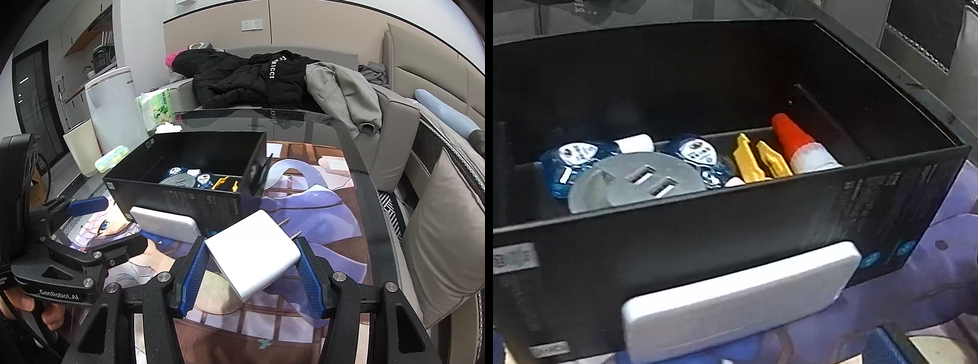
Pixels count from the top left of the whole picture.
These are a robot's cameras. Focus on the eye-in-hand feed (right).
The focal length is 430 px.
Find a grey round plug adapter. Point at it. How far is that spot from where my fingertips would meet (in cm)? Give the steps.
Where the fingertips would meet: at (683, 313), depth ≈ 13.1 cm
Grey round plug adapter: at (637, 184), depth ≈ 18.5 cm
Ahead = object depth - fingertip depth = 18.5 - 13.1 = 5.4 cm
Right of the fingertips ≈ -2.0 cm
Down from the fingertips ≈ -4.2 cm
Total distance = sqrt(ahead^2 + right^2 + down^2) = sqrt(5.4^2 + (-2.0)^2 + (-4.2)^2) = 7.1 cm
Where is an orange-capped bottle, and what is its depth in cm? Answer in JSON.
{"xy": [795, 145], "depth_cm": 21.9}
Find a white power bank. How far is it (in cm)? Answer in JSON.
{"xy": [736, 299], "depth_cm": 13.2}
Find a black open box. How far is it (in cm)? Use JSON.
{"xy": [659, 253], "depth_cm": 11.5}
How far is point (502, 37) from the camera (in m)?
0.36
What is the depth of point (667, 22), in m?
0.19
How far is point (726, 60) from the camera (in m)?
0.21
